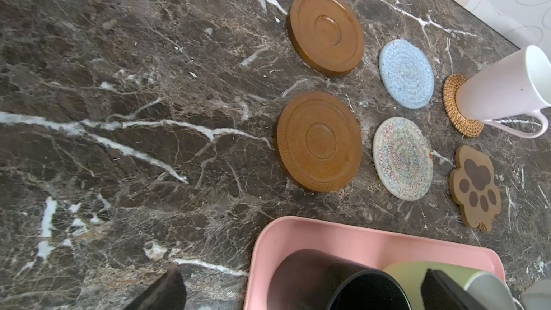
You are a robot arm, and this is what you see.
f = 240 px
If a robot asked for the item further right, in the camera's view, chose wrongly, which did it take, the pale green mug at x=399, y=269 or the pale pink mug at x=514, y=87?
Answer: The pale green mug.
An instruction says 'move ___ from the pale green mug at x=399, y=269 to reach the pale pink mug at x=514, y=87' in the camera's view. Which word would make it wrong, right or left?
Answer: Left.
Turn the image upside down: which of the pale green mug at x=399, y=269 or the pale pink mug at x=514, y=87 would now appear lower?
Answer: The pale pink mug.
